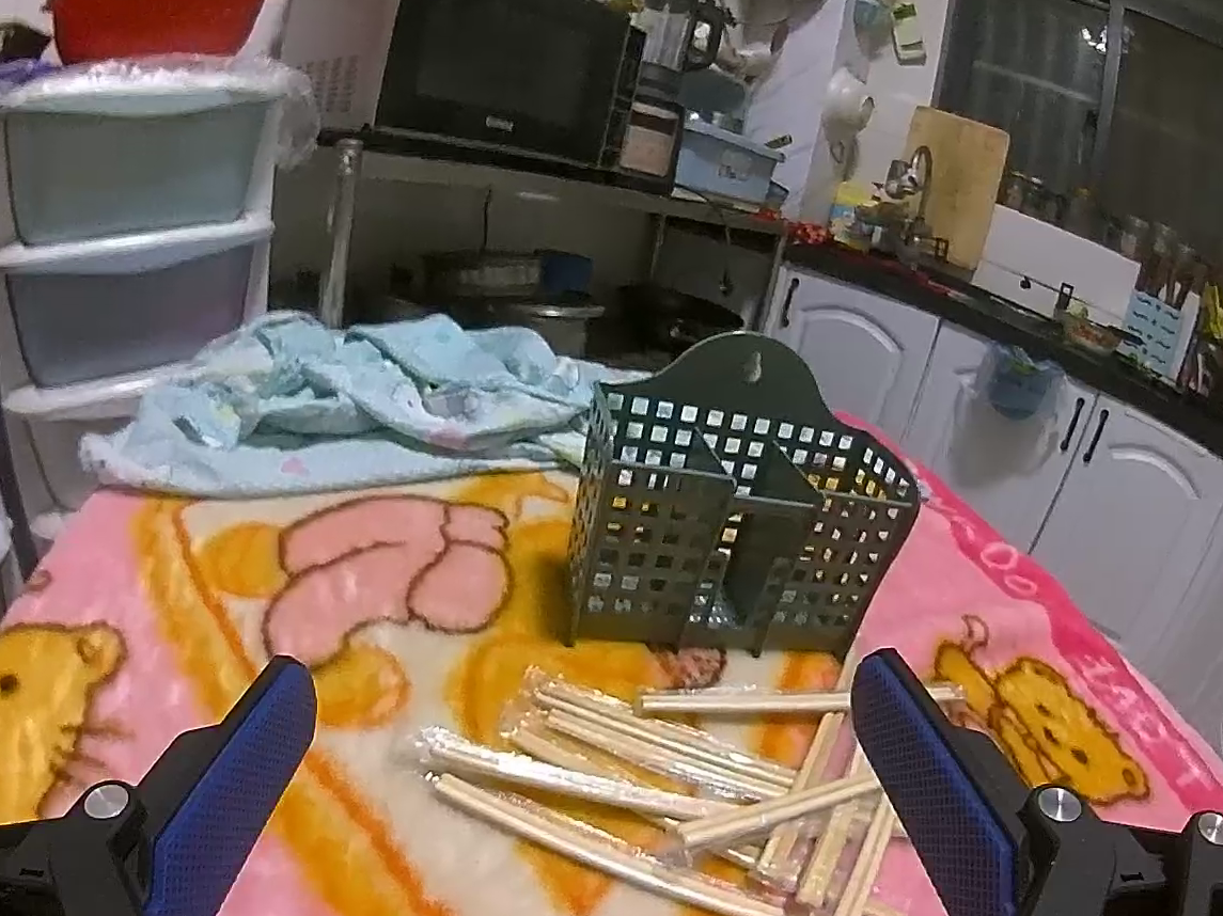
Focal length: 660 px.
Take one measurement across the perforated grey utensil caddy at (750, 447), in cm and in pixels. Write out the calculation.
Actual span: about 17.3 cm
Edge pixels: (735, 646), (759, 336)
Span in the image = sqrt((759 - 735)^2 + (646 - 336)^2) = 311 px
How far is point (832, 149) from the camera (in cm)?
168.7
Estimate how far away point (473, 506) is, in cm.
44.0
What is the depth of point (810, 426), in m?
0.371
